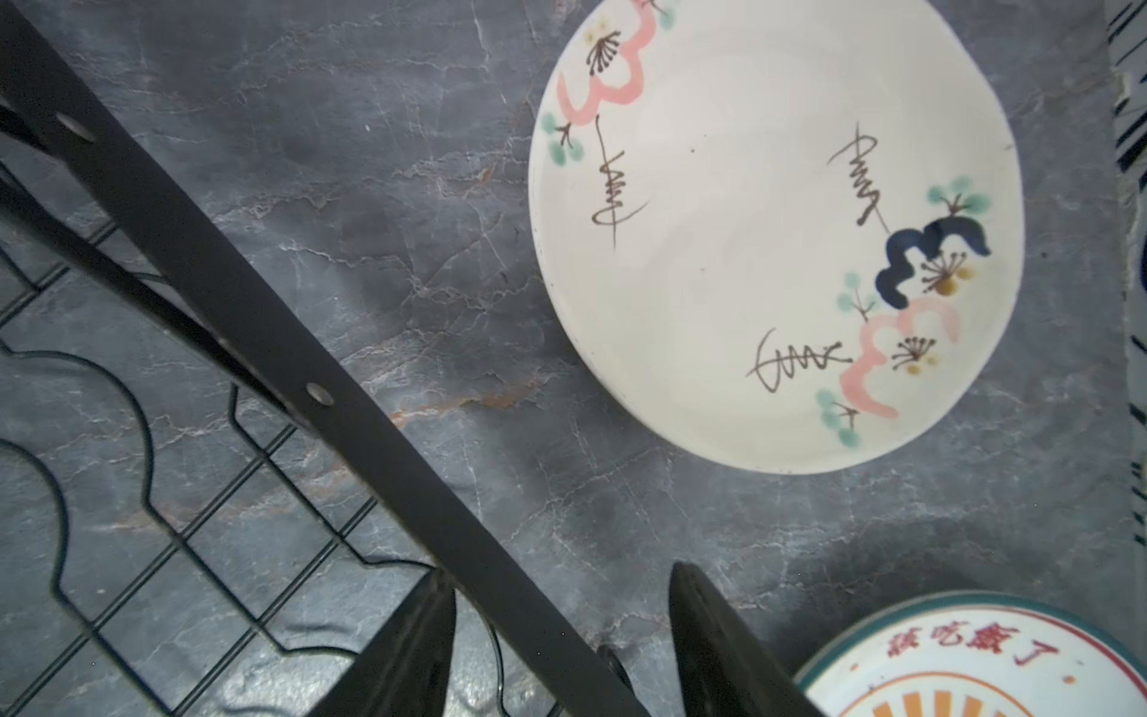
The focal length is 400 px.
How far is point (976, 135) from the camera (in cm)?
16.5
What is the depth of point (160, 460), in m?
0.153
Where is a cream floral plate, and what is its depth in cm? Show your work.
Location: (778, 207)
Endpoints: (534, 236), (1023, 236)
Apparent size = 1023 - 534 = 489 px
True size ≈ 19.4 cm
Depth = focal length * true size / apparent size = 400 * 19.4 / 489 = 15.9 cm
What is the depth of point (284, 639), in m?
0.152
